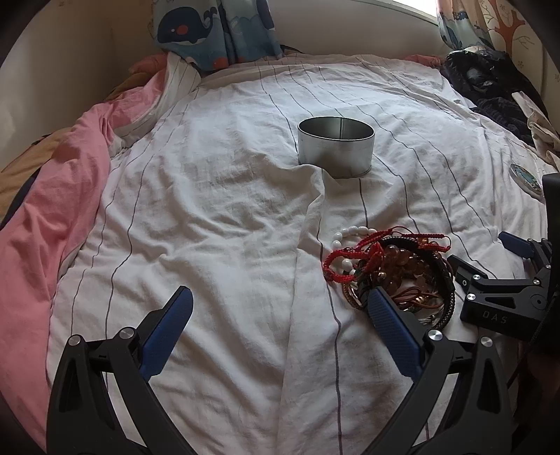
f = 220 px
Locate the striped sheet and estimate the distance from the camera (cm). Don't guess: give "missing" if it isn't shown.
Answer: (217, 217), 20.5cm
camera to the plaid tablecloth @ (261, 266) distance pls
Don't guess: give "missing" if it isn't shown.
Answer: missing
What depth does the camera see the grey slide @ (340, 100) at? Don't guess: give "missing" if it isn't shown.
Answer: missing
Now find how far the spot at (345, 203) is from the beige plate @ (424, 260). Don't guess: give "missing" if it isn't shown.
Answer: missing
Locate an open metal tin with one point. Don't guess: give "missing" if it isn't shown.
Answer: (336, 149)
